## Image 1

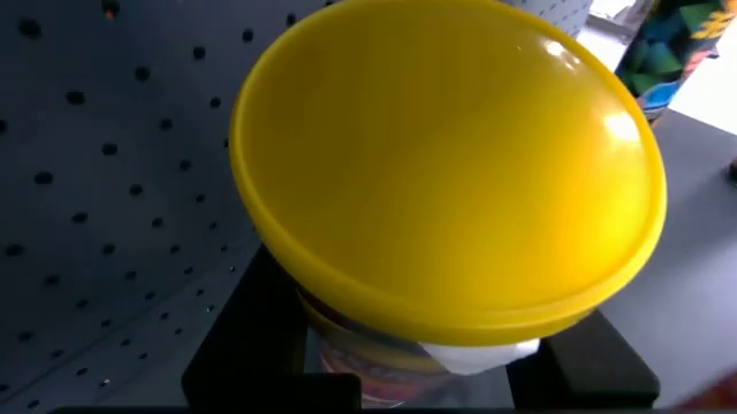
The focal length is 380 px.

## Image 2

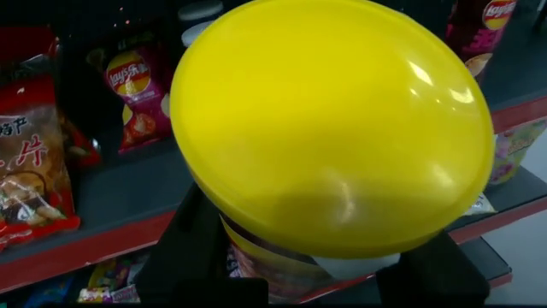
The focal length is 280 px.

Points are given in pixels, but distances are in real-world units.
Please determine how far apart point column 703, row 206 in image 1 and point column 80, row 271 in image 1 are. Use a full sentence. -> Going straight from point column 703, row 206 in image 1 to point column 80, row 271 in image 1 covers 0.503 m.
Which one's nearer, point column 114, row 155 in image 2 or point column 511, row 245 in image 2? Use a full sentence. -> In the depth comparison of point column 114, row 155 in image 2 and point column 511, row 245 in image 2, the closer one is point column 114, row 155 in image 2.
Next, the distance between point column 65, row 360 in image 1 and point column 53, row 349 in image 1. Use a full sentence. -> The distance of point column 65, row 360 in image 1 from point column 53, row 349 in image 1 is about 0.012 m.
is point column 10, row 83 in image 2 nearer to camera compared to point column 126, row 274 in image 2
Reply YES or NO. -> YES
